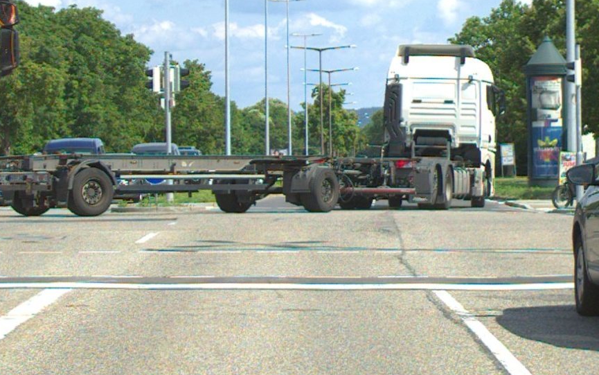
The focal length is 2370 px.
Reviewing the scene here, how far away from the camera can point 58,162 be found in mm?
43361

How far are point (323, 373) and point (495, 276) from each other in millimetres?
9283

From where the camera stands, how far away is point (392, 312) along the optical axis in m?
18.9

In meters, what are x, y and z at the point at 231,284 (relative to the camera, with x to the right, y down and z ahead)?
(-0.63, 0.89, 22.08)

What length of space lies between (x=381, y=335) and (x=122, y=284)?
17.6 feet

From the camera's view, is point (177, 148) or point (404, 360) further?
point (177, 148)

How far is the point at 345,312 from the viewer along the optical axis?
19.0 m

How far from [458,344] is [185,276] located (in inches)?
299

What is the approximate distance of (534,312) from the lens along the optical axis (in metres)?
18.9

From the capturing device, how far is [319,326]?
58.2 ft

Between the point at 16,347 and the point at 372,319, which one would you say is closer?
the point at 16,347

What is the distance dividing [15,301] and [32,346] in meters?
3.89

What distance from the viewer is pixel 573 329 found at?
17.5m

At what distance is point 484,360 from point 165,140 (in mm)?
29428

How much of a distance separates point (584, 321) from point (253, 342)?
294 cm

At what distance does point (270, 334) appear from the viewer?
17.1m

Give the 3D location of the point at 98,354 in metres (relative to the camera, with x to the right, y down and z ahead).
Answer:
(-1.33, 1.10, 15.72)

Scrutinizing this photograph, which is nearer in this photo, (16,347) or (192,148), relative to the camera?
(16,347)

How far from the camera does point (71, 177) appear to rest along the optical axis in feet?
141

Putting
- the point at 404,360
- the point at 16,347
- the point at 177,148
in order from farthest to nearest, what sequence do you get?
the point at 177,148 > the point at 16,347 > the point at 404,360

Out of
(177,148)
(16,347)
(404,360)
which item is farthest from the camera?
(177,148)

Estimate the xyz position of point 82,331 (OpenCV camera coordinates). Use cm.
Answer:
(-161, 105, 1748)

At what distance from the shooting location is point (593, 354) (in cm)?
1557
